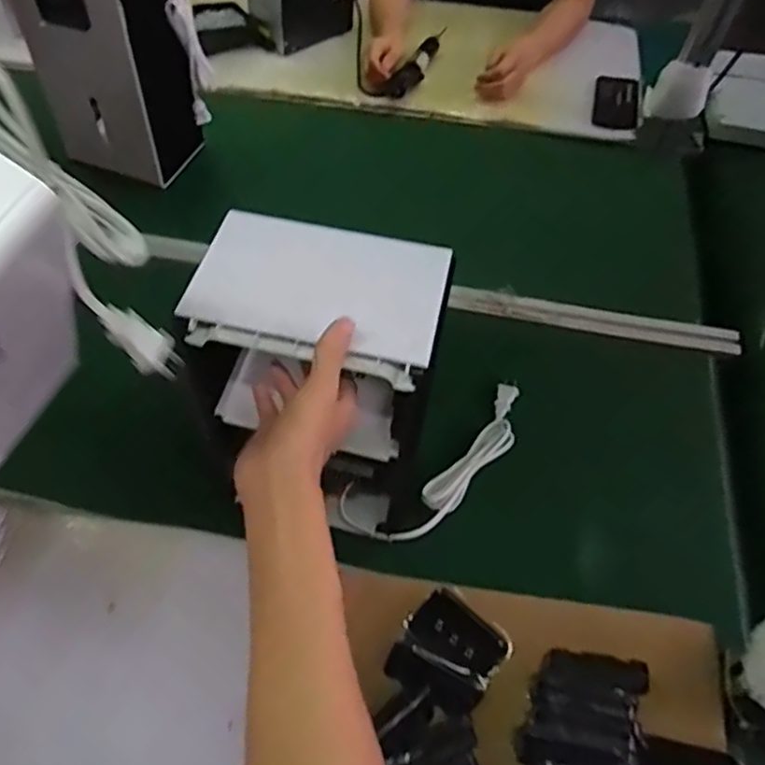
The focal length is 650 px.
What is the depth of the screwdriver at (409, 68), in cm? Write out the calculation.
Opposite edges: (445, 29), (382, 95)
Actual size across the view ≈ 18.0 cm
Apparent size = √((445 - 382)² + (95 - 29)²) = 91 px
Depth = focal length × actual size / apparent size = 650 × 18.0 / 91 = 128.6 cm
